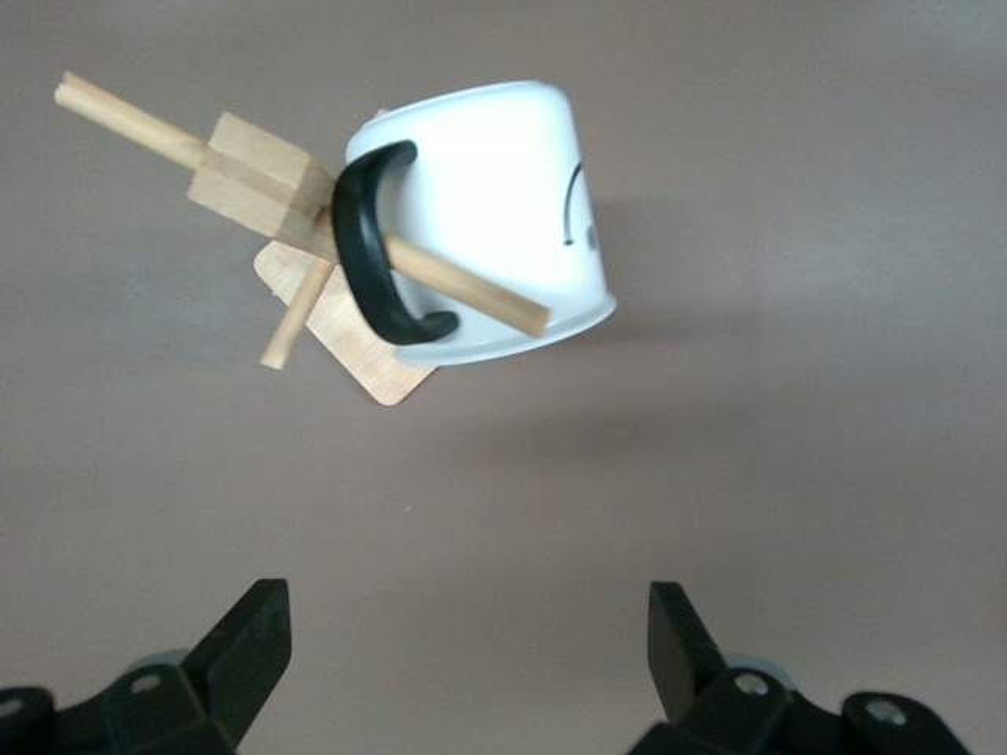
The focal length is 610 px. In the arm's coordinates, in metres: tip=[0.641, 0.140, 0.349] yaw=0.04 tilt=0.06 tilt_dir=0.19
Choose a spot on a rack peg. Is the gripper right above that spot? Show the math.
Rack peg: at (458, 283)
Where the gripper would land: (471, 425)
Offset right in the picture ≈ -0.002 m
Offset up in the picture ≈ 0.090 m
Picture right, in the arm's axes = (cos(yaw), sin(yaw)) = (cos(0.04), sin(0.04)) = (0.999, 0.040)
Picture up, in the arm's axes = (-sin(yaw), cos(yaw)) = (-0.040, 0.999)
Move = offset right × picture right + offset up × picture up = -0.002 × (0.999, 0.040) + 0.090 × (-0.040, 0.999) = (-0.006, 0.090) m
New position = tip + move = (0.641, 0.140) + (-0.006, 0.090) = (0.635, 0.230) m
Distance to move = √((-0.006)² + 0.090²) = 0.090 m
Lined up (within 0.02 m)? 0.090 ≥ 0.02, so no
